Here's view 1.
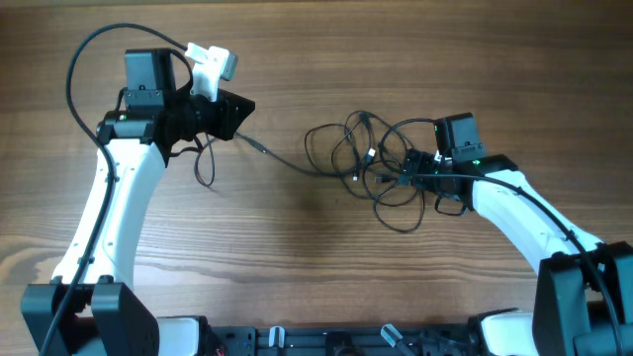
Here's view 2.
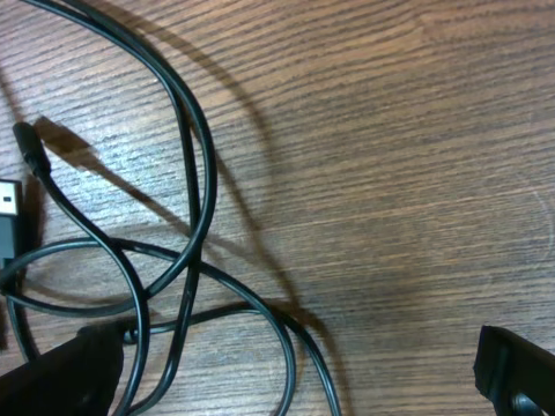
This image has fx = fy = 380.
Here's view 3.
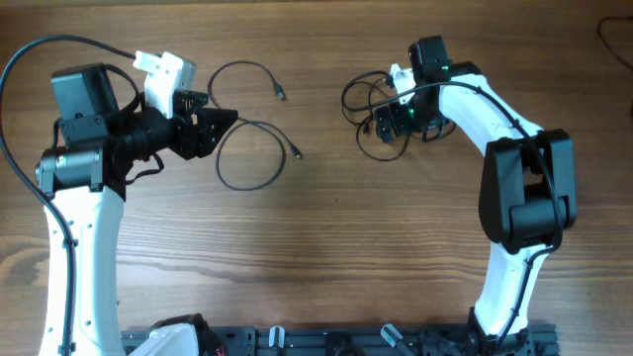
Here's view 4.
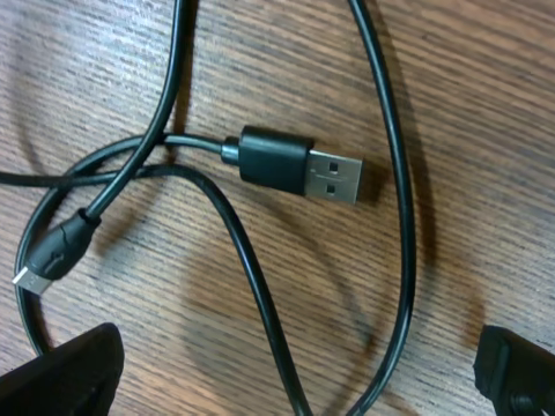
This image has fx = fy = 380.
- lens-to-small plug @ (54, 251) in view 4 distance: 10.2 cm
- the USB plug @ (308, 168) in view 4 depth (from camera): 8.7 cm
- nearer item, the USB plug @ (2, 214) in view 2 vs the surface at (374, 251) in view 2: The surface at (374, 251) in view 2
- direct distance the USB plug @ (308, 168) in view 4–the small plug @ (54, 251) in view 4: 7.0 cm
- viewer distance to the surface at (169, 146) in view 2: 13.2 cm
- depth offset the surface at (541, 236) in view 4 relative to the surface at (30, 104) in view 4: -2.2 cm
